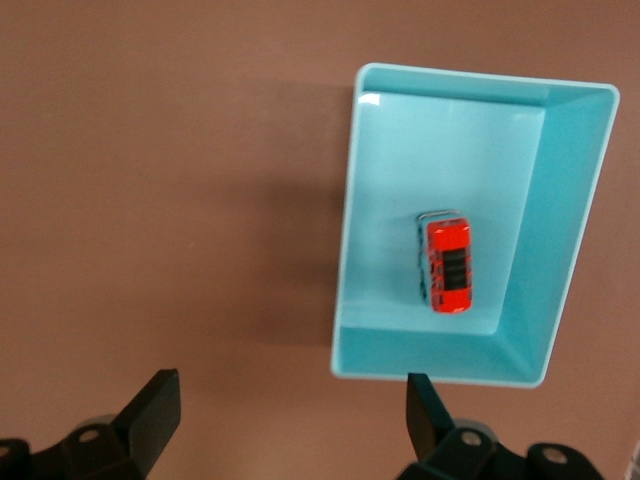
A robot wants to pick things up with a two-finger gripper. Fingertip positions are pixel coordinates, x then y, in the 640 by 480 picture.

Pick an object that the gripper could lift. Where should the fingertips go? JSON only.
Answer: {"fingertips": [[413, 264], [472, 259]]}

